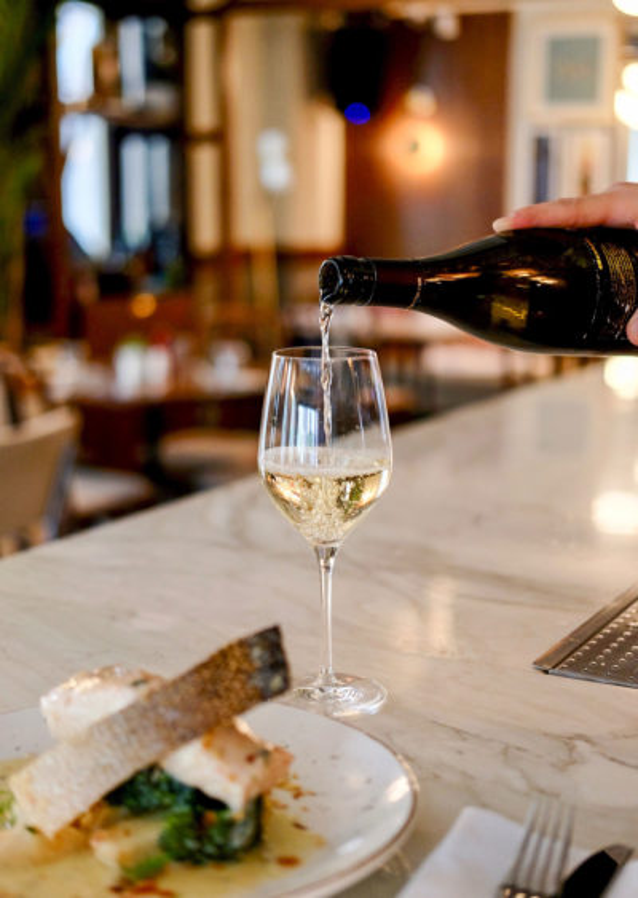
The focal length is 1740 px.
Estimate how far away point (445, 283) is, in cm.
126.5
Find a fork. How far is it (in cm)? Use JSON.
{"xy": [541, 852], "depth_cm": 81.5}
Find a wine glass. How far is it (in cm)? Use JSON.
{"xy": [326, 477], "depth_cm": 103.2}
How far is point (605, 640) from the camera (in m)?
1.129
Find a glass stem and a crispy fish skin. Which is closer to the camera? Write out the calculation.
Glass stem: pixel (326, 611), depth ≈ 103.7 cm
Crispy fish skin: pixel (150, 729), depth ≈ 79.4 cm
Comparison: 79.4 < 103.7
Closer to the camera: crispy fish skin
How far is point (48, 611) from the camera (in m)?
1.197
